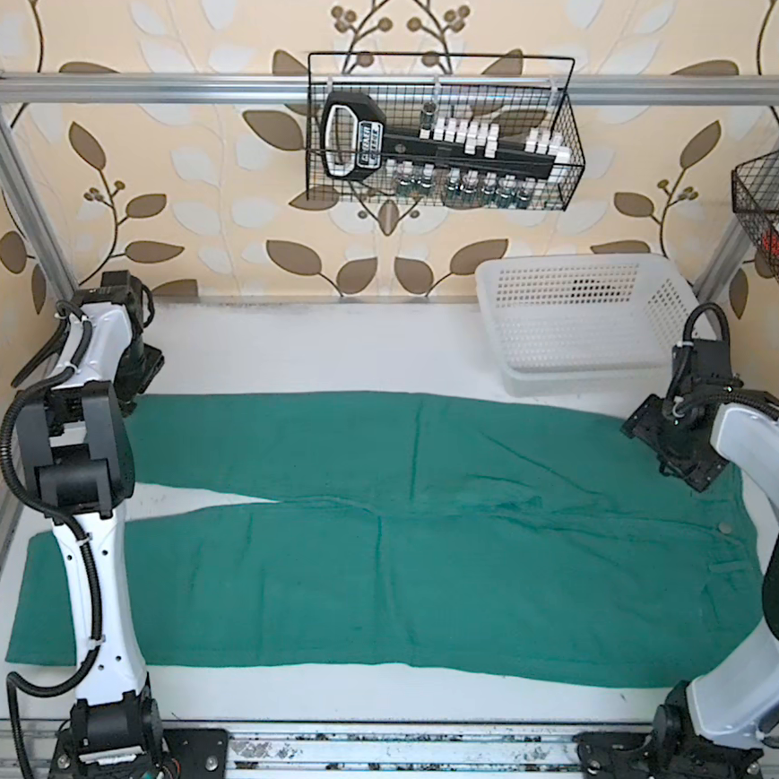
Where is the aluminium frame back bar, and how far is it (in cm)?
(272, 89), 91.9 cm
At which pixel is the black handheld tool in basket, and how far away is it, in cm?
(357, 138), 86.1 cm
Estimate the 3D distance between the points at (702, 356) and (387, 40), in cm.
57.4
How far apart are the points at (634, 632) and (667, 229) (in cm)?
67.1
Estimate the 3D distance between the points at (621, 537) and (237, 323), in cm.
73.6
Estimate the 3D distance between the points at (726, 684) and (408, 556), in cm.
41.2
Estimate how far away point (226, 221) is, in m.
1.128
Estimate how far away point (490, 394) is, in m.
1.096
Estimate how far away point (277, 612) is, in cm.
87.2
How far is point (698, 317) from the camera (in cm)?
79.6
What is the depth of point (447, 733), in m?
0.789
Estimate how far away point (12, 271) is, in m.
1.077
